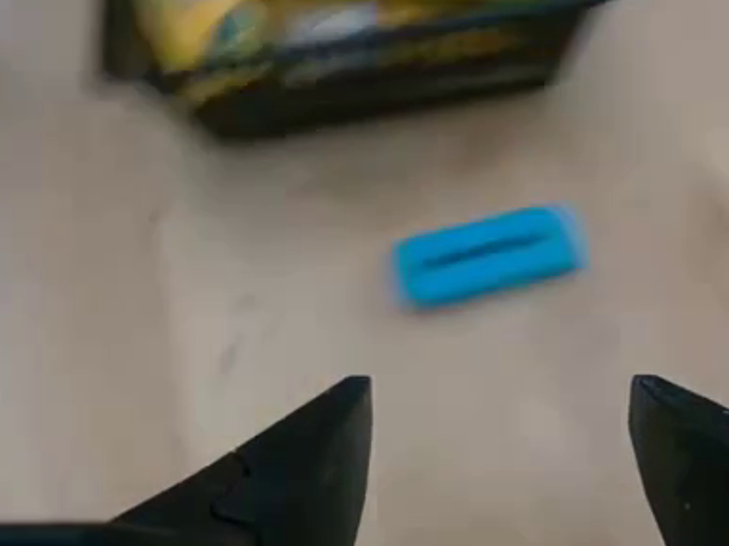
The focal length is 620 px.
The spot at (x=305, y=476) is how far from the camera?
That's 7.1 centimetres.

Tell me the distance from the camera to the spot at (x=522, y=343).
Looks like 18.7 centimetres.

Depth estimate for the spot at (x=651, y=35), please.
Roughly 22.7 centimetres from the viewpoint.

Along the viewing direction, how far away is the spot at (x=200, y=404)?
The depth is 19.7 centimetres.

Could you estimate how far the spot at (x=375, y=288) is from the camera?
20.3 centimetres or so.

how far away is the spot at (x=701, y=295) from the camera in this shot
Depth: 18.3 centimetres.

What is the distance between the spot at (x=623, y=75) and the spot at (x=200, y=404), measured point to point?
Approximately 18.6 centimetres.

